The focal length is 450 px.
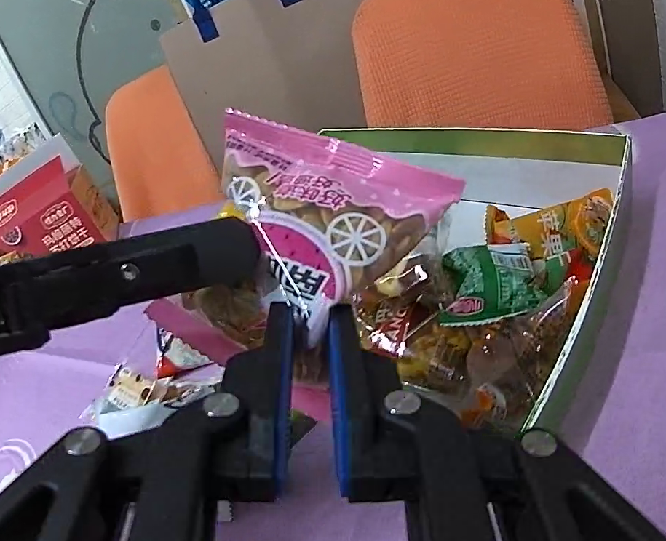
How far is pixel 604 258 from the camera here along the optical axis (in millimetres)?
178

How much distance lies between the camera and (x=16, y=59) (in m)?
1.212

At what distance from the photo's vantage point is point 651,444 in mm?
164

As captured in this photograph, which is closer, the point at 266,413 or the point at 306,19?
the point at 266,413

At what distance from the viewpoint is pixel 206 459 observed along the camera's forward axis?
0.067m

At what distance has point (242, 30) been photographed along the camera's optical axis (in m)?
0.718

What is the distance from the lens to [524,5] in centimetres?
51.1

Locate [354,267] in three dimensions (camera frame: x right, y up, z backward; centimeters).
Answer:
(0.6, 0.1, -11.8)

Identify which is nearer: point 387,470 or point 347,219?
point 387,470

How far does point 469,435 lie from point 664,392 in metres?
0.181

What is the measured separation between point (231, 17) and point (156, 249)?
0.756 metres

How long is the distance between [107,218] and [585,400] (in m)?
0.606

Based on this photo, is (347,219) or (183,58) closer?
(347,219)

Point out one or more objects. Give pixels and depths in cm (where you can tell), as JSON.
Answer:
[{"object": "green box", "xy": [611, 212]}, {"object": "red carton", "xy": [29, 226], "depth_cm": 48.4}]

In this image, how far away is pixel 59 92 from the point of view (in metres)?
1.277

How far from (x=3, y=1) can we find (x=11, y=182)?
120.2 centimetres

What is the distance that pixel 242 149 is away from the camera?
0.450ft

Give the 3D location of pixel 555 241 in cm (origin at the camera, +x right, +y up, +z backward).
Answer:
(13.7, 1.4, -25.1)
